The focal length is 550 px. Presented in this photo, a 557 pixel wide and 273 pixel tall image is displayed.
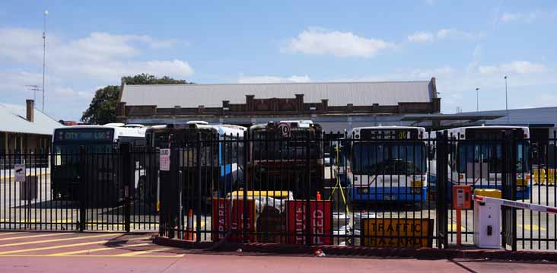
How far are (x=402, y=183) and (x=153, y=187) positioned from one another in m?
7.89

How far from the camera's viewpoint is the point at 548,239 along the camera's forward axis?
374 inches

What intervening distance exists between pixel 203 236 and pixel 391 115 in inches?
1732

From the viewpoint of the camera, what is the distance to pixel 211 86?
200 feet

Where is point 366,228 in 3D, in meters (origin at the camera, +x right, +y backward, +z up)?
(1.66, -10.33, -1.74)

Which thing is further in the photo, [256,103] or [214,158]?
[256,103]

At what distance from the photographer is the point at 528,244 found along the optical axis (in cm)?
1118

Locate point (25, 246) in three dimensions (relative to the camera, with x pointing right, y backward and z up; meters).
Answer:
(-5.18, -11.20, -2.24)

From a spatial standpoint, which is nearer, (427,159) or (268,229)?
(268,229)

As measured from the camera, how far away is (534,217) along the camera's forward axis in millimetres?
16156

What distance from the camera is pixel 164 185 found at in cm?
1140

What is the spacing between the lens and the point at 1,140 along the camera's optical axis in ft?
134

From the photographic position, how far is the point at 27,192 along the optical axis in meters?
14.4

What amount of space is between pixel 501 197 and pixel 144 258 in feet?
21.9

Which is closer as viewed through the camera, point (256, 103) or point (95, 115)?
point (256, 103)

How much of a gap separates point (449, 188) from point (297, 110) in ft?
122

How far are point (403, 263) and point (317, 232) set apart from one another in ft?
5.78

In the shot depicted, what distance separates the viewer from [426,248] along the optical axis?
9.84 m

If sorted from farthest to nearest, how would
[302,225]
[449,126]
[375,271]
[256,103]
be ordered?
[256,103]
[449,126]
[302,225]
[375,271]

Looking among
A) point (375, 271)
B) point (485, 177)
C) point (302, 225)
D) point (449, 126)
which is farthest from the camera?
point (449, 126)

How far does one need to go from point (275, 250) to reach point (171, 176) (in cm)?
264

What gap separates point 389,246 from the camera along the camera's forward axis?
10.2 meters

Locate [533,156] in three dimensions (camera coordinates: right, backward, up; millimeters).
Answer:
(8328, -17859, -645)
